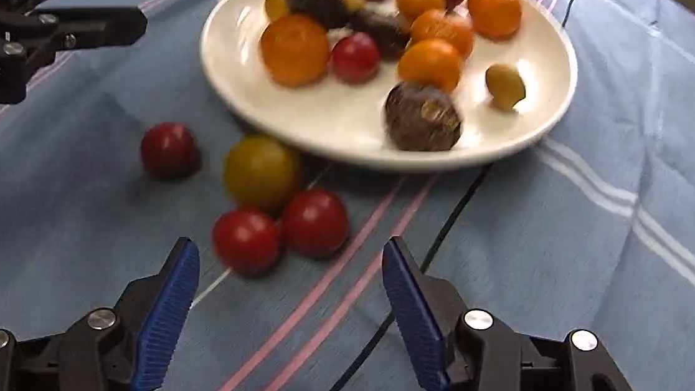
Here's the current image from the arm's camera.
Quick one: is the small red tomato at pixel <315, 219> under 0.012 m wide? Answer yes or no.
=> no
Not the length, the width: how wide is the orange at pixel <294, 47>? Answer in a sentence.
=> Side to side, the width of the orange at pixel <294, 47> is about 0.041 m.
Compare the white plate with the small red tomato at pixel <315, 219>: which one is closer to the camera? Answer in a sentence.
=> Looking at the white plate and the small red tomato at pixel <315, 219>, the camera sits closer to the small red tomato.
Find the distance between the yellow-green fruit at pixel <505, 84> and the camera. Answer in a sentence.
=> From the look of it, the yellow-green fruit at pixel <505, 84> is 0.195 m from the camera.
